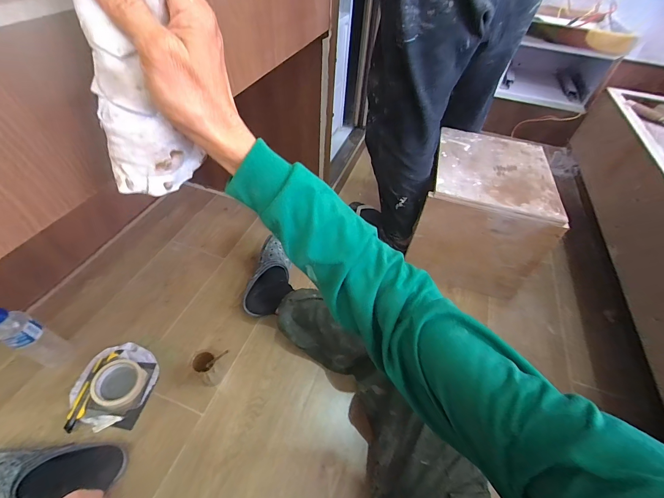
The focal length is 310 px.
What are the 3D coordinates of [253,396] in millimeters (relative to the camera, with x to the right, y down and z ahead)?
(-181, 340, 704)

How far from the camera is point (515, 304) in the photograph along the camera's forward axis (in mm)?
928

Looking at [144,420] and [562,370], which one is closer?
[144,420]

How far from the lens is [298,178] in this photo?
0.27m

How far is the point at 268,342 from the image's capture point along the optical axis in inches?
31.24

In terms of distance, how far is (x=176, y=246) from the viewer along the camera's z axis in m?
1.00

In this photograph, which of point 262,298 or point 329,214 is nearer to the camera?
point 329,214

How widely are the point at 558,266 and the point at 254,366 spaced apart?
97.4cm

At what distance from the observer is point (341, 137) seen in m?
1.31

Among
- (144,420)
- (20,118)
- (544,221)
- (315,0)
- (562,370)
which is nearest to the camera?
(20,118)

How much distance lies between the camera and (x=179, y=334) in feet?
2.69

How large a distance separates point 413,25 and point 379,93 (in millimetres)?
167

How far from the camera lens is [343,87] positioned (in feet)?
4.12

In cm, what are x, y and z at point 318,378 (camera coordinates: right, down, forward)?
(-3.2, 31.4, 74.4)

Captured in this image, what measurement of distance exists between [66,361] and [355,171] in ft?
3.60

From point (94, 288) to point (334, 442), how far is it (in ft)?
2.55

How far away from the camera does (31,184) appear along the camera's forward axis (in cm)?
23.2

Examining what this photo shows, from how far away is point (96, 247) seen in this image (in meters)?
0.95

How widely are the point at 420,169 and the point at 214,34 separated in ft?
2.08

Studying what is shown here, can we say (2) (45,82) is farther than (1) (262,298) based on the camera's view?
No

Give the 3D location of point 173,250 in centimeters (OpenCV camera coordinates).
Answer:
(-51.4, 0.3, 99.5)

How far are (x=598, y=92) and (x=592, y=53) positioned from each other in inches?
5.33

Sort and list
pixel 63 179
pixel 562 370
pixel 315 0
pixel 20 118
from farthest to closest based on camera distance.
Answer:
pixel 562 370
pixel 315 0
pixel 63 179
pixel 20 118
